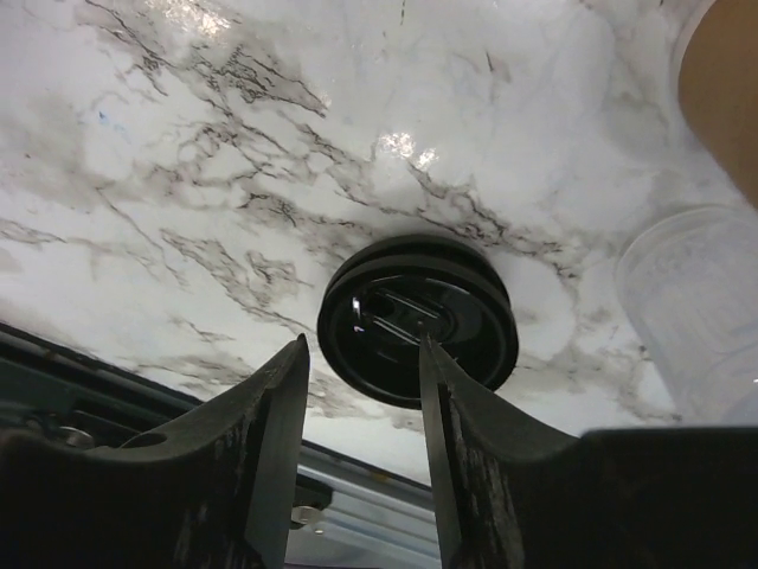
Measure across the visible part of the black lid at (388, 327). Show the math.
Real size ≈ 8.7 cm
Edges: (319, 345), (507, 298)
Size in pixels = √((507 - 319)² + (345 - 298)²) = 194 px
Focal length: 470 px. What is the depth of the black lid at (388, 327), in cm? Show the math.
Distance from the camera = focal length · real size / size in pixels = 470 · 8.7 / 194 = 21.1 cm
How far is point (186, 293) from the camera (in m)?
0.245
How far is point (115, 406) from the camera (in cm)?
30.7
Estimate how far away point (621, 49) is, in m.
0.164
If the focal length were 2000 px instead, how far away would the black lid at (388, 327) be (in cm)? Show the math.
Distance from the camera = focal length · real size / size in pixels = 2000 · 8.7 / 194 = 89.7 cm
